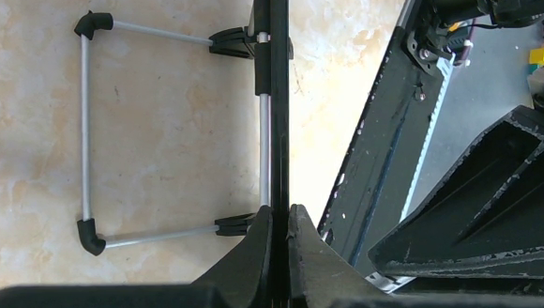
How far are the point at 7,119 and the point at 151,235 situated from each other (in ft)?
0.389

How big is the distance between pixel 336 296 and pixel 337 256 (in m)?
0.022

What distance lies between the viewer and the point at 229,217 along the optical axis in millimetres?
338

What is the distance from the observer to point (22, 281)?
247 millimetres

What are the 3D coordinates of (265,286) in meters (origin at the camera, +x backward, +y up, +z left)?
(-0.076, -0.025, 0.001)

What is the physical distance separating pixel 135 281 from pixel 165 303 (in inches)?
11.18

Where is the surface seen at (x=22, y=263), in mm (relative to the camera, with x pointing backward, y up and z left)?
(-247, -66, 152)

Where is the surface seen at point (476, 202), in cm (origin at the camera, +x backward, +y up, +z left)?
(-15.3, -1.9, -7.9)

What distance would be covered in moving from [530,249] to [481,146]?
45 millimetres

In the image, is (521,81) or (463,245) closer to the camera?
(463,245)

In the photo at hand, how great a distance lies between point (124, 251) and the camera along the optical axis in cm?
28.5

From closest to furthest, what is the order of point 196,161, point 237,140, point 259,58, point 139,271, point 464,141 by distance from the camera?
point 259,58, point 139,271, point 196,161, point 237,140, point 464,141

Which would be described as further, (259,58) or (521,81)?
(521,81)

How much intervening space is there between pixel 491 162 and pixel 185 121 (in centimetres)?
22.0

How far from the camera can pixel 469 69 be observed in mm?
601

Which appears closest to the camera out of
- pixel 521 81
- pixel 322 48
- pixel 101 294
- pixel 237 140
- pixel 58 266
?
pixel 101 294

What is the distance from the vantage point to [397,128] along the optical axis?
1.593ft

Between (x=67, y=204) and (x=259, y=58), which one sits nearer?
(x=259, y=58)

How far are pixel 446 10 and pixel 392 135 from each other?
178 mm

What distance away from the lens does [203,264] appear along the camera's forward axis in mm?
324

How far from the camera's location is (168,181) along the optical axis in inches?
12.03

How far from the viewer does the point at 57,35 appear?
258 millimetres

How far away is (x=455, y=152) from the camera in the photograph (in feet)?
1.890
